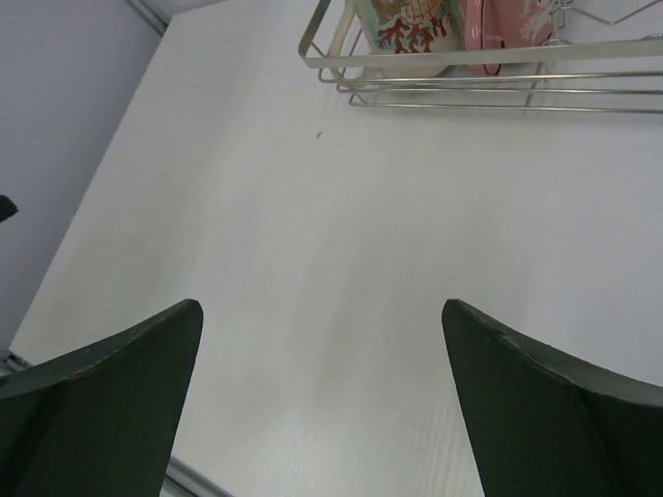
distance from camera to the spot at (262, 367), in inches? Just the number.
16.5

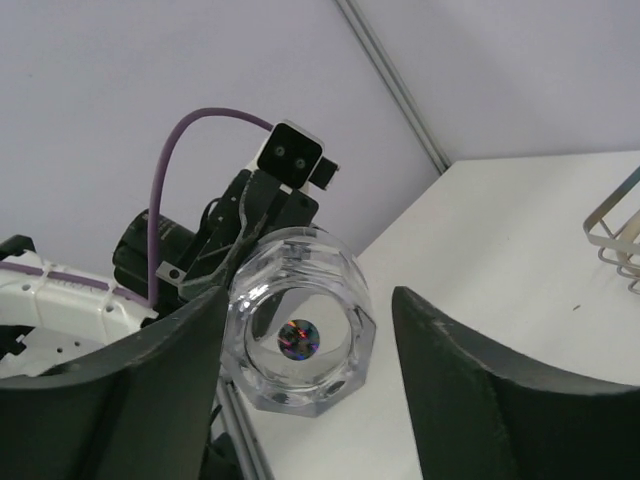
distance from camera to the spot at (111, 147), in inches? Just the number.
28.2

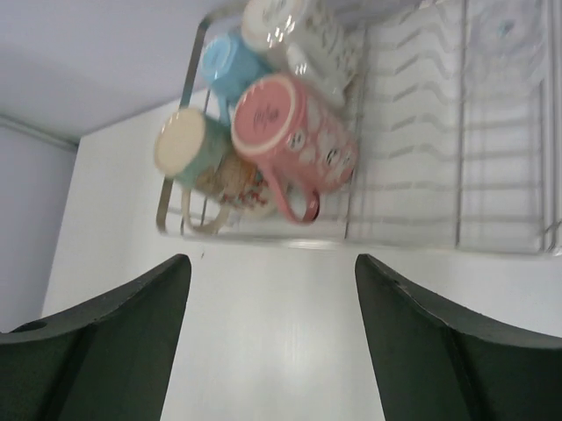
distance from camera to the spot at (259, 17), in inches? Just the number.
13.9

